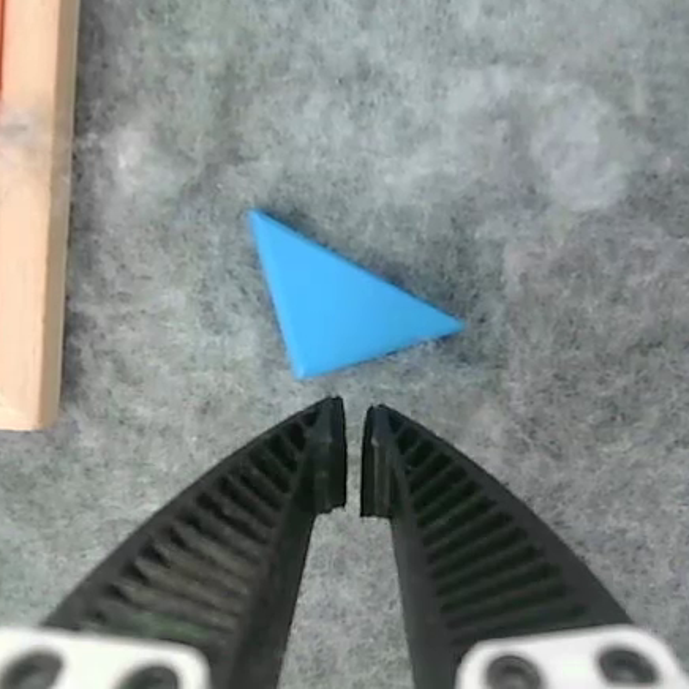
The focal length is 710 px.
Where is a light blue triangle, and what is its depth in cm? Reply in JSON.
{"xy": [337, 315], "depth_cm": 13.7}
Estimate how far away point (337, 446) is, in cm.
11.9
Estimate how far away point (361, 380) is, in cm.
14.8
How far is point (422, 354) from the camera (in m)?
0.15
